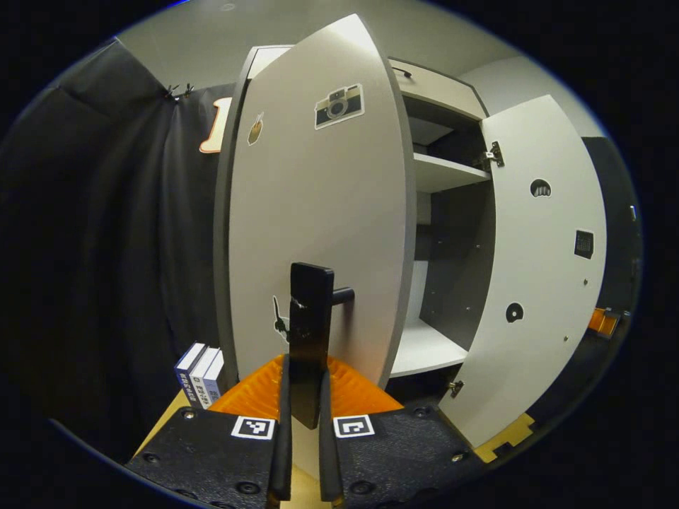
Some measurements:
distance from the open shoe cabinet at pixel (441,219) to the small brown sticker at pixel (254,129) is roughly 54.7 cm
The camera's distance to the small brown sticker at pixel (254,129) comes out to 22.0 cm.
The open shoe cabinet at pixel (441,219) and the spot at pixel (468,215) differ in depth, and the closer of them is the spot at pixel (468,215).
